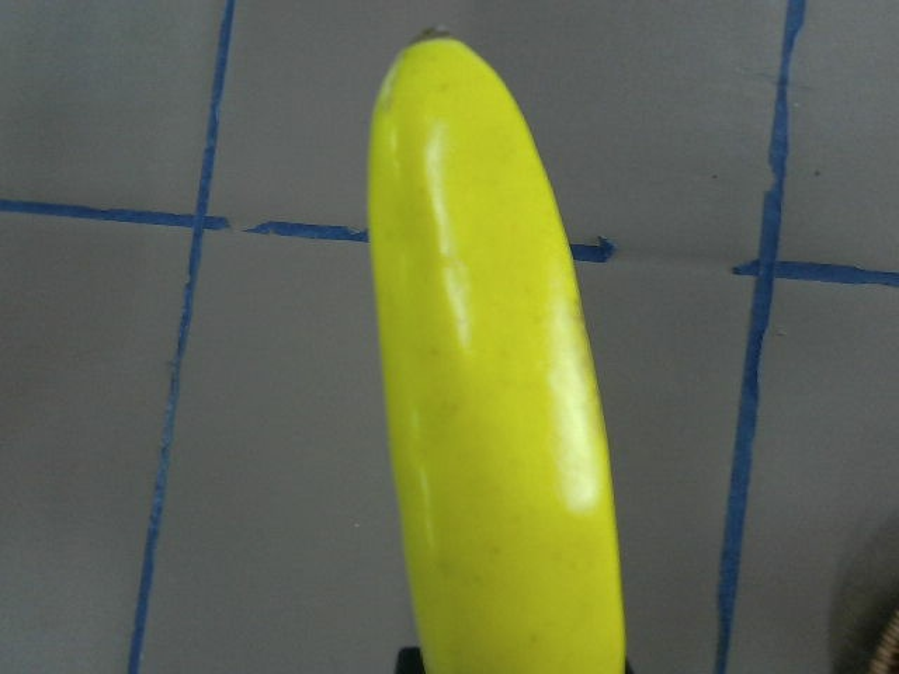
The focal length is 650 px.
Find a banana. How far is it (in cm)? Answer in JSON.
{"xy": [497, 431], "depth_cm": 11.0}
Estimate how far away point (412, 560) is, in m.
0.122
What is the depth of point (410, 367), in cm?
11.8
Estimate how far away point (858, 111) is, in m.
0.368
